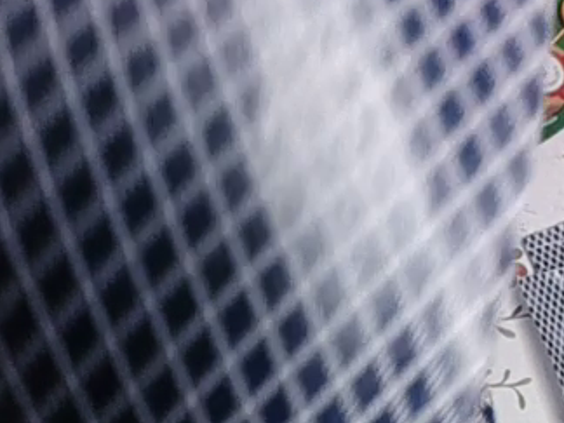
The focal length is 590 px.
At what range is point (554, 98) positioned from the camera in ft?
0.808

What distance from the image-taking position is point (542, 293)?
0.228 metres

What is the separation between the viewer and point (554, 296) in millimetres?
226

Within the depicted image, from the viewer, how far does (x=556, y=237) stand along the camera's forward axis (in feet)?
0.780

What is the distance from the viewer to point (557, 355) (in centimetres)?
21.5

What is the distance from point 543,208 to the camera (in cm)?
24.5

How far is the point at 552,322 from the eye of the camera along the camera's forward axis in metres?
0.221

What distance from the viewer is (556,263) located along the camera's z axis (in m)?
0.232
